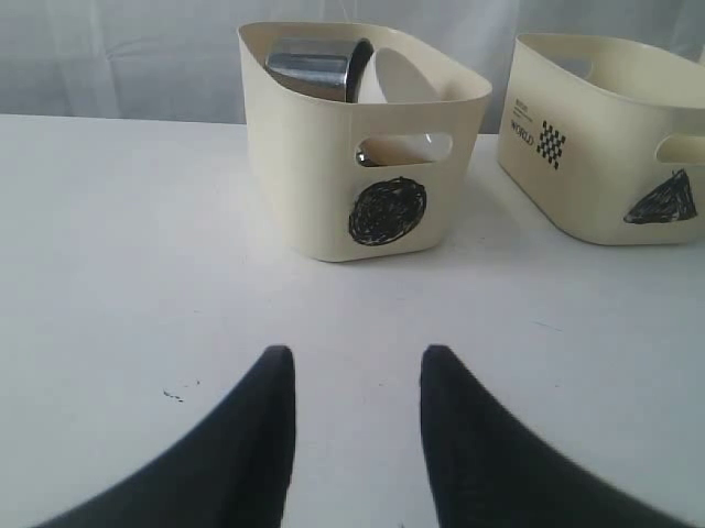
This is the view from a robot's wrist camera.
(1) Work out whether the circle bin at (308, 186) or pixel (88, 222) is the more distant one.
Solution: pixel (88, 222)
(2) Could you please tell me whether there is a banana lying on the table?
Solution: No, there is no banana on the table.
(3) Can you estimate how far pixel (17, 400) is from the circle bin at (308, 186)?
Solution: 22.7 cm
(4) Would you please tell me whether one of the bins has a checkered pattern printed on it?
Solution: Yes, the bin on the right has a black checkered pattern on its side.
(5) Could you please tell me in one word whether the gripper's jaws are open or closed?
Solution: Open
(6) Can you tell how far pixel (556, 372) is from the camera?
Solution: 36.9 cm
